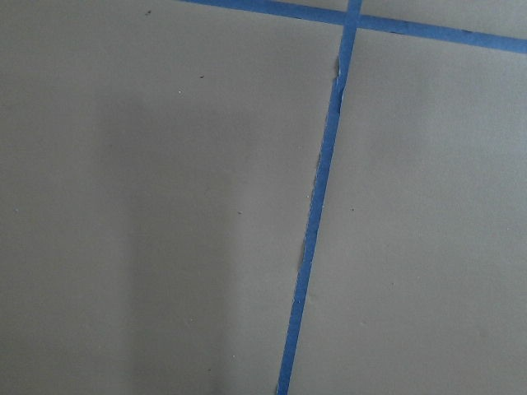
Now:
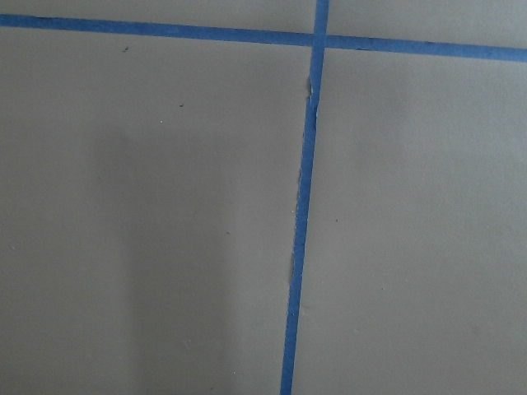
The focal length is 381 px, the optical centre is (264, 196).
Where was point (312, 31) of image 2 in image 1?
[345, 9]
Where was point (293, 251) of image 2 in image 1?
[305, 237]
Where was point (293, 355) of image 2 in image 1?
[295, 344]
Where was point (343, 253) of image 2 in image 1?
[356, 243]
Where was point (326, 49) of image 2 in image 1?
[358, 30]
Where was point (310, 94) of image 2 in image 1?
[337, 75]
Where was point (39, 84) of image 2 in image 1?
[55, 42]
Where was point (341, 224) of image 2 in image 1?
[357, 213]
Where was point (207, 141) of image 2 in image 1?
[225, 116]
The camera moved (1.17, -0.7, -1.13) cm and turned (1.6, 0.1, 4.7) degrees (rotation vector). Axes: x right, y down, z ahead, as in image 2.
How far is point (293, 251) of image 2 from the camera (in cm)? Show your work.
Match in image 1: (305, 237)
Lens distortion: small
Corrected for the turn = (305, 237) rotated by (-1.6, -0.1, -4.7) degrees = (308, 244)
Shift in x = 308 − 293 = 15 px
Pixels from centre = 308 − 264 = 44 px
Depth = (focal length × move right − pixels from centre × move ahead) ÷ shift = (381 × 1.17 − 44 × (-1.13)) ÷ 15 = (445.77 − (-49.72)) ÷ 15 = 495.49 ÷ 15 = 33.0 cm
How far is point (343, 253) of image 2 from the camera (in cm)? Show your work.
Match in image 1: (356, 243)
Lens distortion: small
Corrected for the turn = (356, 243) rotated by (-1.6, -0.1, -4.7) degrees = (360, 246)
Shift in x = 360 − 343 = 17 px
Pixels from centre = 360 − 264 = 96 px
Depth = (focal length × move right − pixels from centre × move ahead) ÷ shift = (381 × 1.17 − 96 × (-1.13)) ÷ 17 = (445.77 − (-108.48)) ÷ 17 = 554.25 ÷ 17 = 32.6 cm
